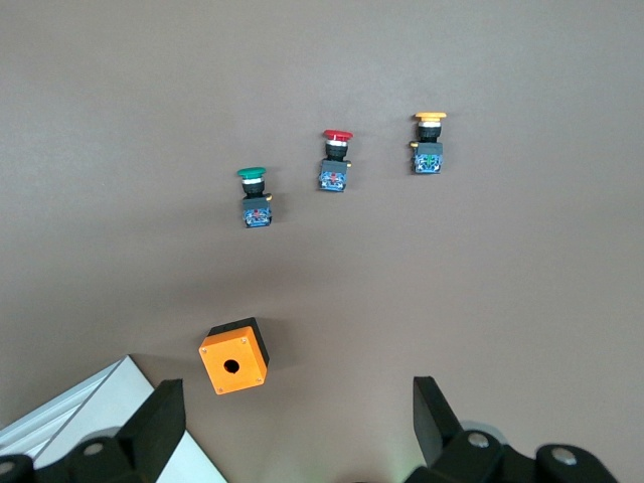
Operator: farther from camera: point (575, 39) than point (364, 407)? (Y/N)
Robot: N.
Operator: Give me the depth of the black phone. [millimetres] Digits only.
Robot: Black phone not visible.
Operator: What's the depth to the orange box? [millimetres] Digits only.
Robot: 538
